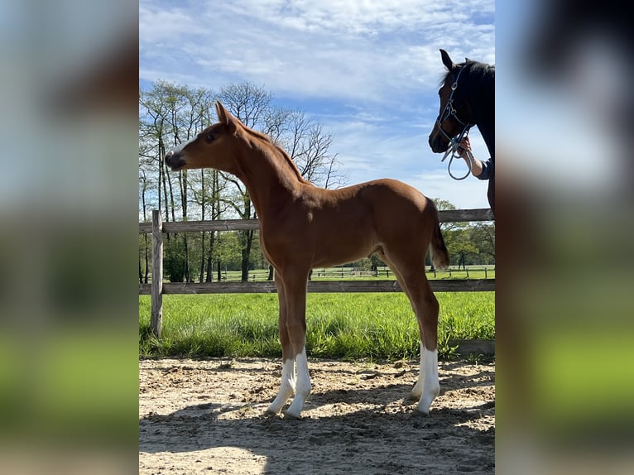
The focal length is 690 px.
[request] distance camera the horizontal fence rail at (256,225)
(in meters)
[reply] 4.704 m
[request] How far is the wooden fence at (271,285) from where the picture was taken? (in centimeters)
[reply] 474.1 cm
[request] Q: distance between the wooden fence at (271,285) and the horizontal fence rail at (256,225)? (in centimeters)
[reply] 43.1 cm
